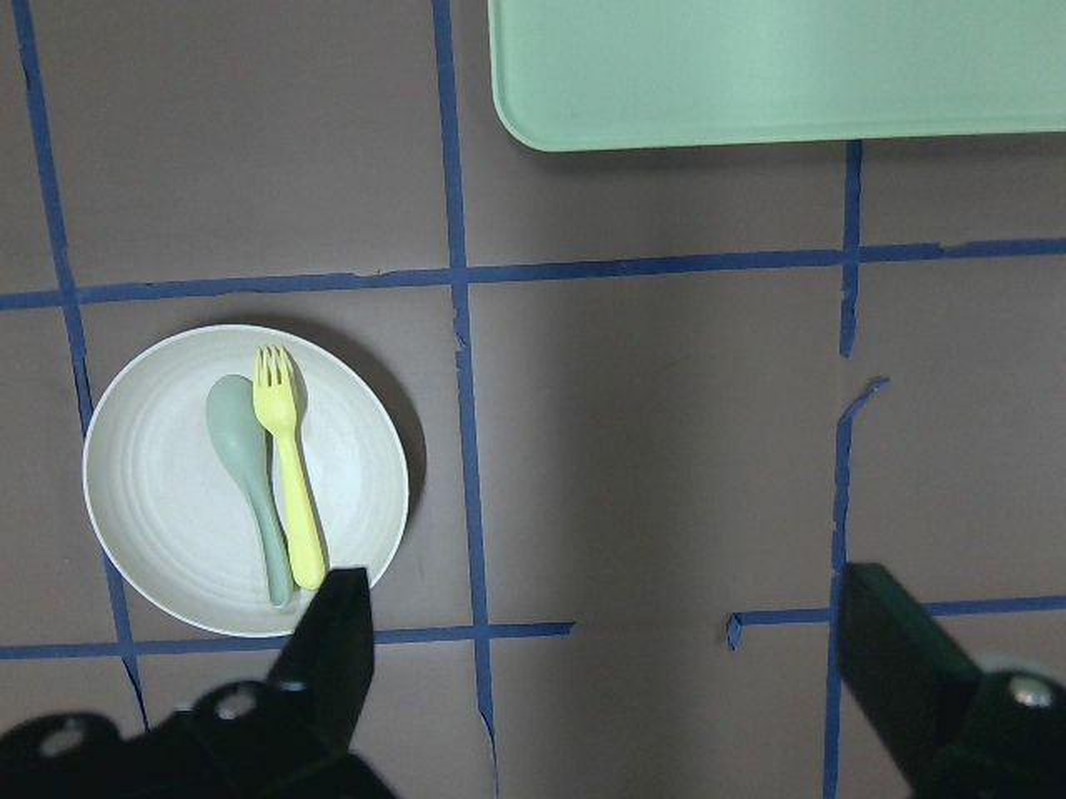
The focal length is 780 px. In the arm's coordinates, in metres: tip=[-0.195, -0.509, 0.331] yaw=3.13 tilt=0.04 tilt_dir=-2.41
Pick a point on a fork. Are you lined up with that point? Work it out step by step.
Fork: pixel (272, 387)
Where the gripper would land: (562, 365)
Error right in the image ≈ -0.172 m
Error up in the image ≈ -0.006 m
Image right, in the arm's axes = (cos(yaw), sin(yaw)) = (cos(3.13), sin(3.13)) = (-1.000, 0.012)
Image up, in the arm's axes = (-sin(yaw), cos(yaw)) = (-0.012, -1.000)
Move = error right * image right + error up * image up = -0.172 * (-1.000, 0.012) + (-0.006) * (-0.012, -1.000) = (0.172, 0.004) m
New position = tip + move = (-0.195, -0.509) + (0.172, 0.004) = (-0.023, -0.505) m
Distance to move = sqrt(0.172^2 + 0.004^2) = 0.172 m
Lined up (within 0.02 m)? 0.172 >= 0.02, so no
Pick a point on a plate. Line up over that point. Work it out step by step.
Plate: pixel (169, 511)
Where the gripper would land: (562, 365)
Error right in the image ≈ -0.253 m
Error up in the image ≈ -0.089 m
Image right, in the arm's axes = (cos(yaw), sin(yaw)) = (cos(3.13), sin(3.13)) = (-1.000, 0.012)
Image up, in the arm's axes = (-sin(yaw), cos(yaw)) = (-0.012, -1.000)
Move = error right * image right + error up * image up = -0.253 * (-1.000, 0.012) + (-0.089) * (-0.012, -1.000) = (0.254, 0.086) m
New position = tip + move = (-0.195, -0.509) + (0.254, 0.086) = (0.059, -0.423) m
Distance to move = sqrt(0.254^2 + 0.086^2) = 0.268 m
Lined up to begin with (within 0.02 m)? 0.268 >= 0.02, so no
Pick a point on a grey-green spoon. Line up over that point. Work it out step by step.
Grey-green spoon: pixel (239, 436)
Where the gripper would land: (562, 365)
Error right in the image ≈ -0.196 m
Error up in the image ≈ -0.036 m
Image right, in the arm's axes = (cos(yaw), sin(yaw)) = (cos(3.13), sin(3.13)) = (-1.000, 0.012)
Image up, in the arm's axes = (-sin(yaw), cos(yaw)) = (-0.012, -1.000)
Move = error right * image right + error up * image up = -0.196 * (-1.000, 0.012) + (-0.036) * (-0.012, -1.000) = (0.196, 0.034) m
New position = tip + move = (-0.195, -0.509) + (0.196, 0.034) = (0.001, -0.475) m
Distance to move = sqrt(0.196^2 + 0.034^2) = 0.199 m
Lined up to begin with (within 0.02 m)? 0.199 >= 0.02, so no
